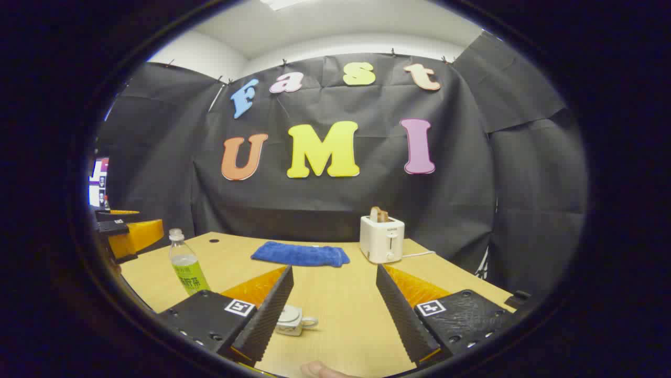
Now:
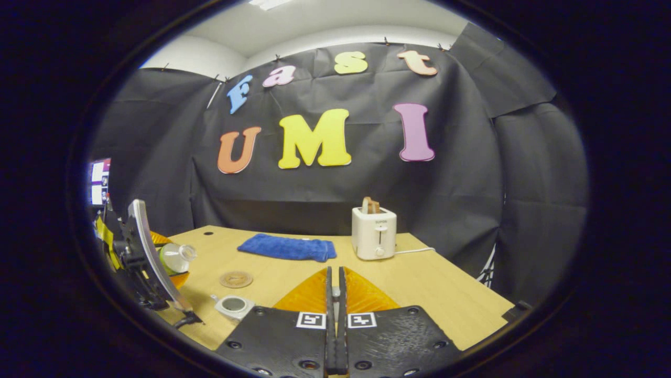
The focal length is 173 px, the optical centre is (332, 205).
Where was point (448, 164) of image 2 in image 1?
[447, 176]
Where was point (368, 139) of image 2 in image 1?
[375, 152]
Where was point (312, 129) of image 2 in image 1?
[322, 140]
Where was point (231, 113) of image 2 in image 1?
[235, 117]
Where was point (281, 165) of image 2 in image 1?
[289, 174]
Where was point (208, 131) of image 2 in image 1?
[211, 135]
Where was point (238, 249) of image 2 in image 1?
[251, 257]
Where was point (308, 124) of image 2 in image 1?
[317, 135]
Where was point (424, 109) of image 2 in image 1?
[428, 125]
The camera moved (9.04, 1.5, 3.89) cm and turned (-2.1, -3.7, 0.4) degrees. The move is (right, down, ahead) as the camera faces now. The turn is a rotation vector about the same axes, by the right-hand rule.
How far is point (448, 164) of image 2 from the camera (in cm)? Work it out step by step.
Match in image 1: (447, 176)
Lens distortion: too large to triangulate
Estimated depth ≈ 59.9 cm
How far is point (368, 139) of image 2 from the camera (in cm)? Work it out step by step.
Match in image 1: (375, 152)
Lens distortion: too large to triangulate
Estimated depth ≈ 70.2 cm
